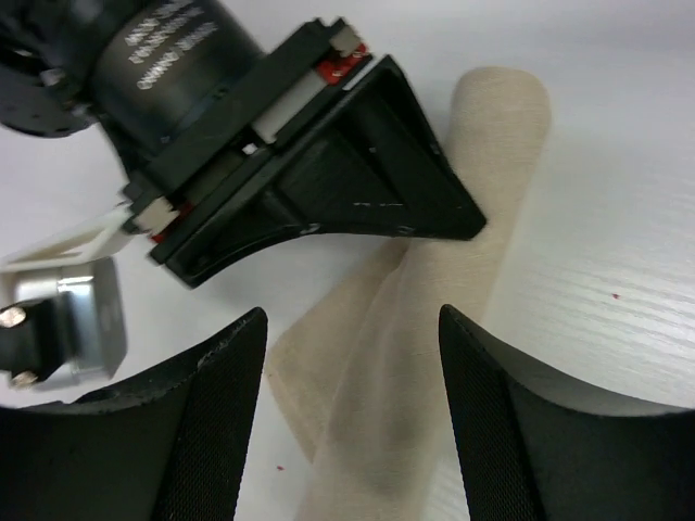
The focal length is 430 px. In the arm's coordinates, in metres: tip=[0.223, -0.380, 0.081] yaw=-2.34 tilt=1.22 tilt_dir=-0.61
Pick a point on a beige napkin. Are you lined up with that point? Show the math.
Beige napkin: pixel (353, 373)
Going straight down, the gripper lands at: (395, 333)
Error right in the image ≈ -0.024 m
Error up in the image ≈ -0.017 m
Image right, in the arm's axes = (cos(yaw), sin(yaw)) = (cos(-2.34), sin(-2.34)) = (-0.696, -0.718)
Image up, in the arm's axes = (-sin(yaw), cos(yaw)) = (0.718, -0.696)
Move = error right × image right + error up × image up = -0.024 × (-0.696, -0.718) + (-0.017) × (0.718, -0.696) = (0.004, 0.029) m
Goal = tip + move = (0.223, -0.380) + (0.004, 0.029) = (0.227, -0.351) m
Distance to move = √(0.004² + 0.029²) = 0.029 m
Lined up (within 0.02 m)? 0.029 ≥ 0.02, so no
